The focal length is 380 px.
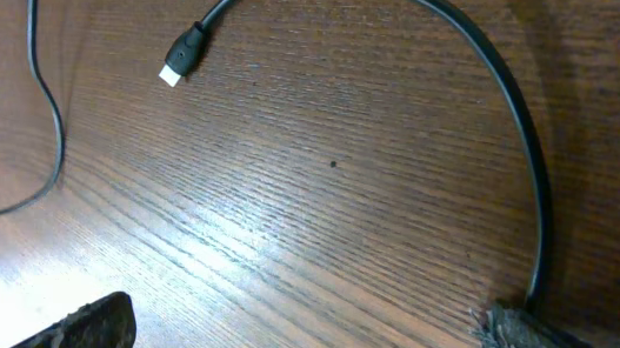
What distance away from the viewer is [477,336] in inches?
3.92

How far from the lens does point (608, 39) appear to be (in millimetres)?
75

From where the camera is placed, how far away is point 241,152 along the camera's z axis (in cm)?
14.4

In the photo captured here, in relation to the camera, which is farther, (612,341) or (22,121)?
(22,121)

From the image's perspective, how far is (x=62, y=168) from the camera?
247 mm

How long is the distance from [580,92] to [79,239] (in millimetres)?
274

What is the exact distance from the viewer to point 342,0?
0.358 feet

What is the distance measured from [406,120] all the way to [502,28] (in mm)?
31

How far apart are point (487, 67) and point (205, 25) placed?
0.10 metres

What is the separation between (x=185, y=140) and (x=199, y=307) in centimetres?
7.7

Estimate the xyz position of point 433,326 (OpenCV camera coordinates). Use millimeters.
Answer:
(35, 43, 107)

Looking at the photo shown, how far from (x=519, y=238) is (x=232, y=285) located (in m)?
0.11

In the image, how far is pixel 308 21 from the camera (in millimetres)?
117

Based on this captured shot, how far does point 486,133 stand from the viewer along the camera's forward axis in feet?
0.30

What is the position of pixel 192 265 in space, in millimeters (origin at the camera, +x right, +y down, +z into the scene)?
(-54, 42, 174)

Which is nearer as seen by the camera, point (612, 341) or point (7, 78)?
point (612, 341)

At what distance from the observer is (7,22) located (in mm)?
268

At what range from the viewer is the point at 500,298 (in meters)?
0.10

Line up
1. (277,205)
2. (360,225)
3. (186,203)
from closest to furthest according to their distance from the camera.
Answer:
(360,225) < (277,205) < (186,203)

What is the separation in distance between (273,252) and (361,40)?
80 mm

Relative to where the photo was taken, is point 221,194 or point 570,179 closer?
point 570,179

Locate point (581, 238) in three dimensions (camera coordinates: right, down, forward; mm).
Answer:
(60, 14, 82)

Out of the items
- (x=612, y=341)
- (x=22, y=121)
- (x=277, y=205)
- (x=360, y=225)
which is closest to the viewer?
(x=612, y=341)
